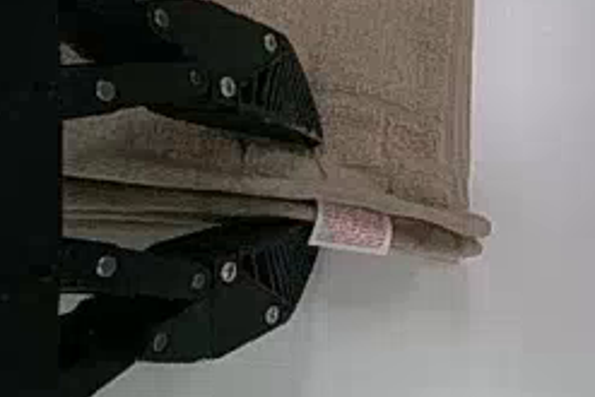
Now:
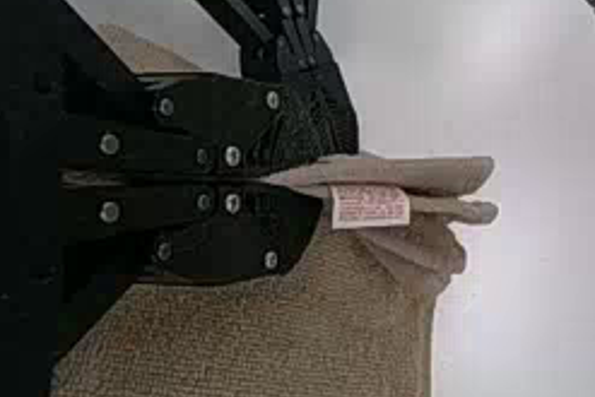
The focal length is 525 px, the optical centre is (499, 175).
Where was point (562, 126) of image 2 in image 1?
out of view
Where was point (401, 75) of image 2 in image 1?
out of view
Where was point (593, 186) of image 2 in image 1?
out of view
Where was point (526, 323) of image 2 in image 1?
out of view
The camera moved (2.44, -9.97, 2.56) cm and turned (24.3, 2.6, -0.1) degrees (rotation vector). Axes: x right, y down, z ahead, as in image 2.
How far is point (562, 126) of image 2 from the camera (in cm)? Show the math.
Same point in image 1: out of view, so can't triangulate
Depth by eye ≈ 55.0 cm
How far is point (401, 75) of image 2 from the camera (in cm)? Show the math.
Same point in image 1: out of view, so can't triangulate
Depth by eye ≈ 42.5 cm
